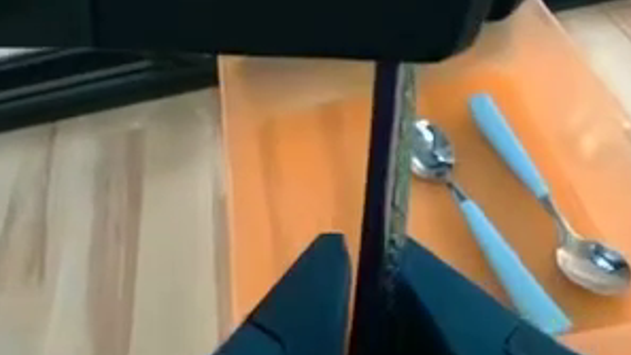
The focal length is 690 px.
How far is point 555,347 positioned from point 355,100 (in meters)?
0.39

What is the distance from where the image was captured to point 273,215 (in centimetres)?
39.4

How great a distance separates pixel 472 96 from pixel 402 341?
0.36m

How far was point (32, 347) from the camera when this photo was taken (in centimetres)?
35.8

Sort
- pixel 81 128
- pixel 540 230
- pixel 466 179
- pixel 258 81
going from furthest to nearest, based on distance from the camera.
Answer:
1. pixel 81 128
2. pixel 258 81
3. pixel 466 179
4. pixel 540 230

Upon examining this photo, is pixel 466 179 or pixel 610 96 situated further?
pixel 466 179

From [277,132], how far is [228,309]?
0.13m

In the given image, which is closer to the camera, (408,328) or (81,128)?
(408,328)

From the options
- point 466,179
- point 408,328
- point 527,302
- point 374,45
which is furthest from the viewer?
point 466,179

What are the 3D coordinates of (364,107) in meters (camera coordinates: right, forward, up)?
(0.032, 0.449, 0.046)

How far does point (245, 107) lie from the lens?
42.1cm

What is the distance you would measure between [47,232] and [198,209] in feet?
0.30

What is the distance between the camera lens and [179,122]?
1.551 ft

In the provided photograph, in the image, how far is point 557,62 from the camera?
0.37 metres

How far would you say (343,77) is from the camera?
17.99 inches

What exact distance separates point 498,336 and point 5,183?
17.45 inches

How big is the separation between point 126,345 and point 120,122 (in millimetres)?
187

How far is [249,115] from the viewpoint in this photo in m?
0.43

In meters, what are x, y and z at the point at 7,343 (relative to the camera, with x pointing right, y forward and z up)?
(-0.160, 0.361, -0.086)

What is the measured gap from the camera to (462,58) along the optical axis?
0.45 m

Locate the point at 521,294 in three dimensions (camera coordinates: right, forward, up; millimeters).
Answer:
(94, 320, -53)

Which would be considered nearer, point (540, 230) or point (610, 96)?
point (610, 96)

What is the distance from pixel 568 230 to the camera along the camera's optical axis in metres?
0.35
